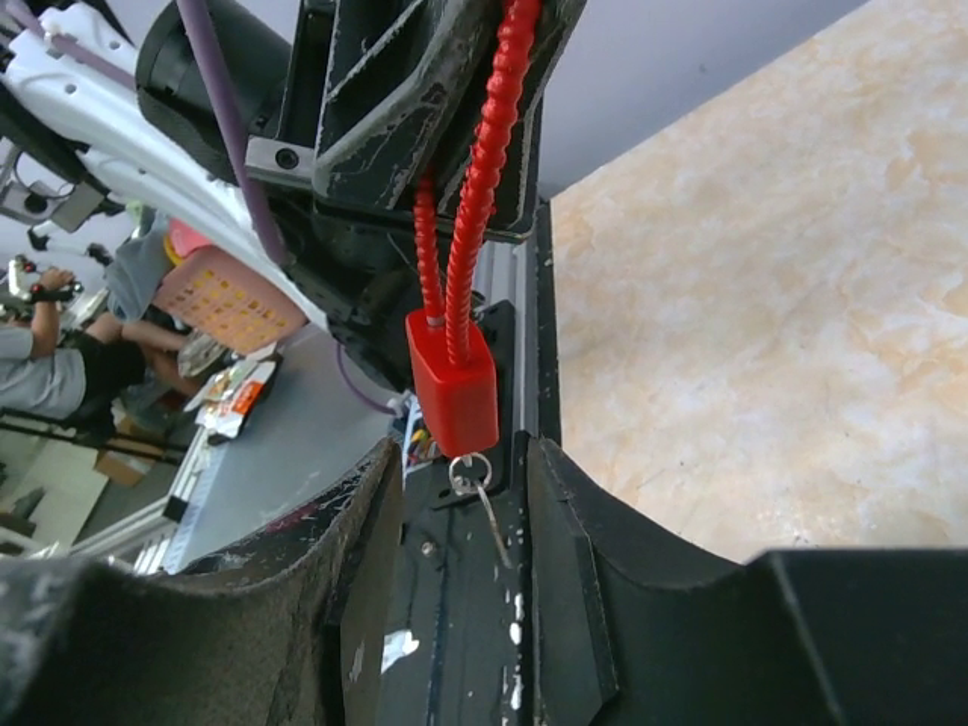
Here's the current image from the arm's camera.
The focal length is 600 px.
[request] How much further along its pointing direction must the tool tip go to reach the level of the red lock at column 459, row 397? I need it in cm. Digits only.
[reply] 1.2
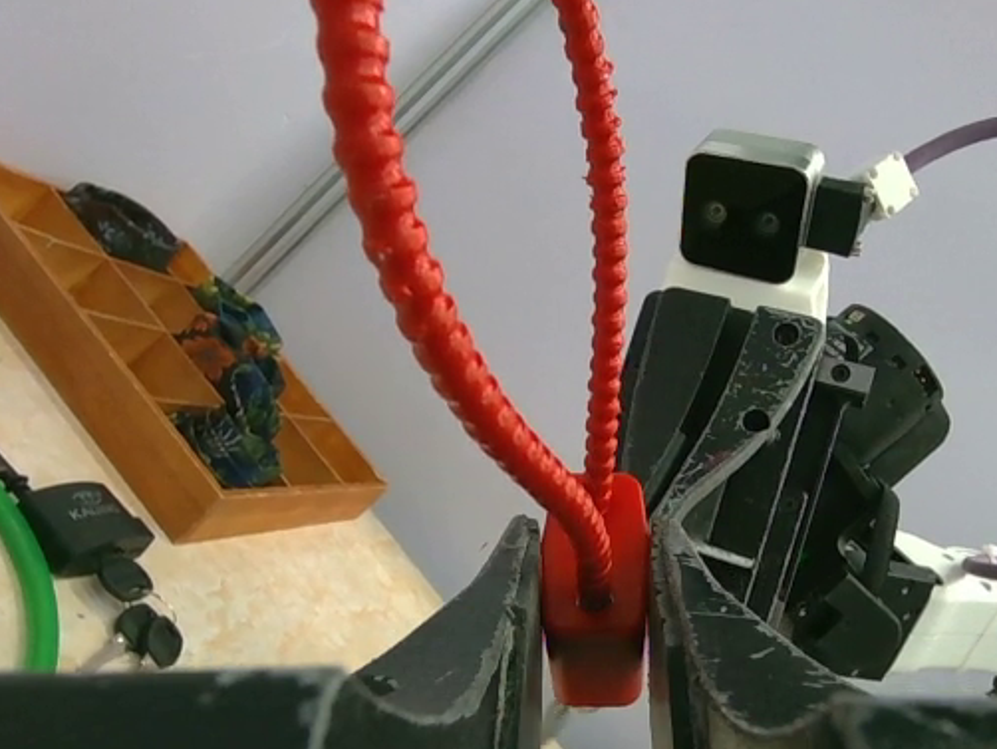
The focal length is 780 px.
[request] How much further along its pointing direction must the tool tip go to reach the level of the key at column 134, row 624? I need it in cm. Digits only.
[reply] 11.0
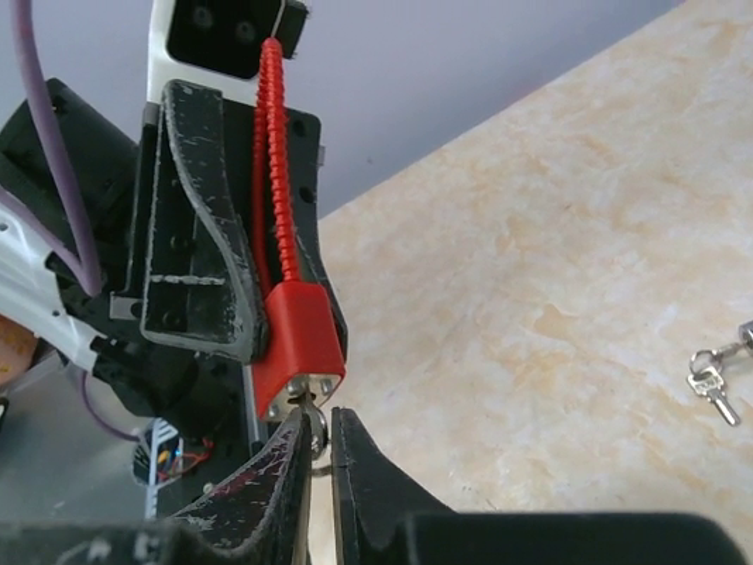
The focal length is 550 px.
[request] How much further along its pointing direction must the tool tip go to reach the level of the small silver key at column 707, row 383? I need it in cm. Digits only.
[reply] 12.2
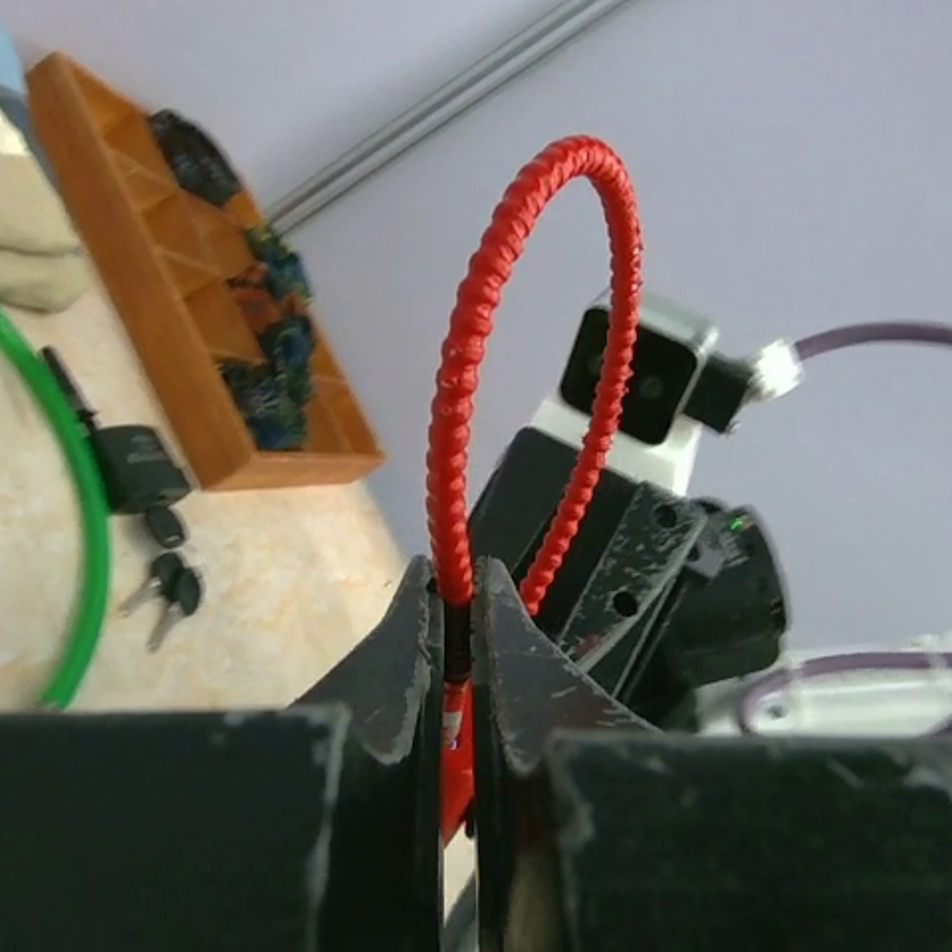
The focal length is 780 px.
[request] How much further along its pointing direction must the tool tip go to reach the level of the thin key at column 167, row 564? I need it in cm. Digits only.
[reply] 17.0
